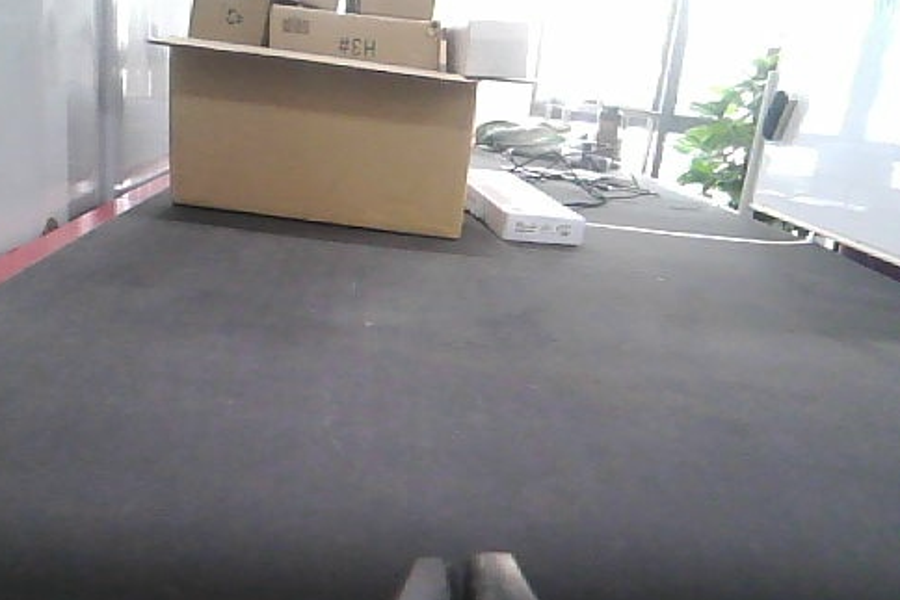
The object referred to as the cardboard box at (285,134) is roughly 0.5 m long.
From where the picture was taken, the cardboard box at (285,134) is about 1.4 m away.
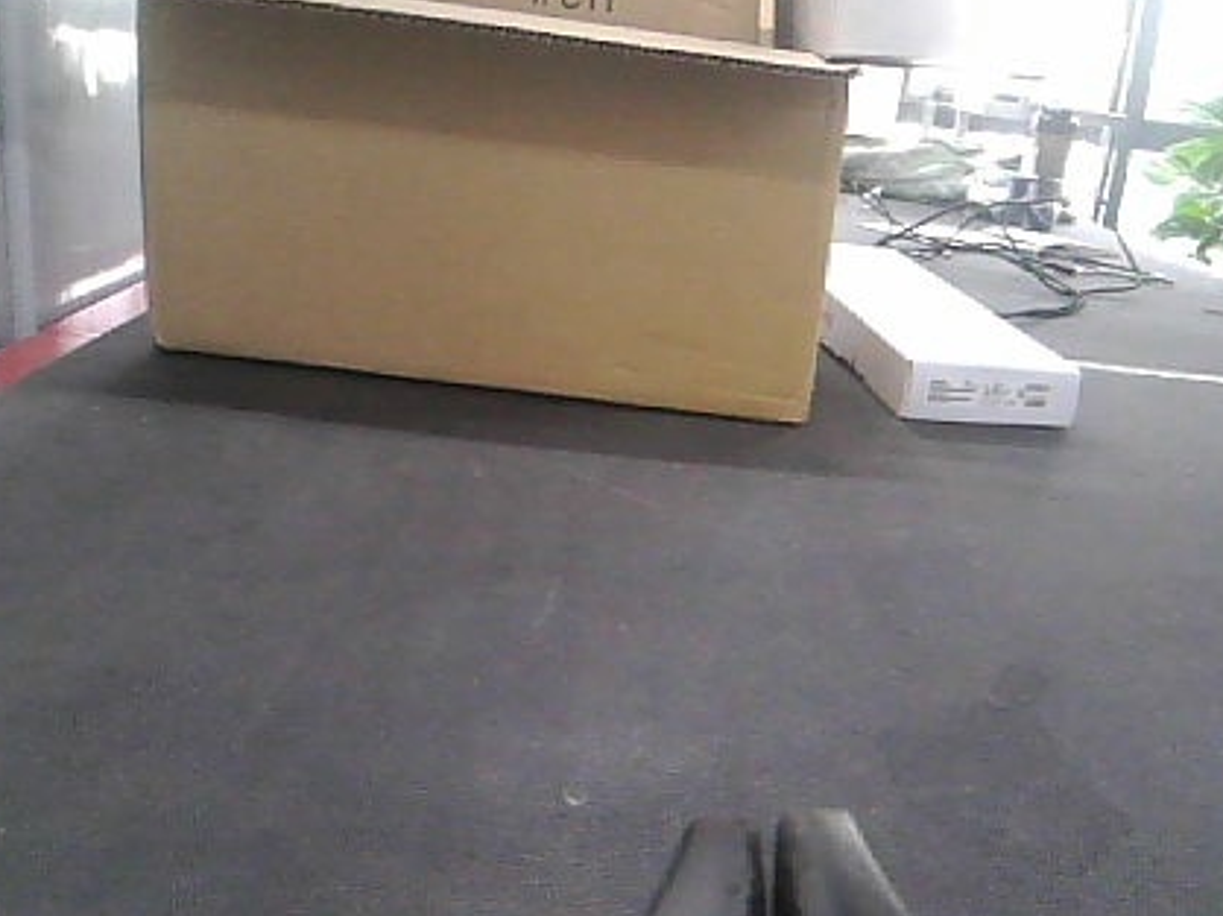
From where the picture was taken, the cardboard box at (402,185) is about 0.9 m away.
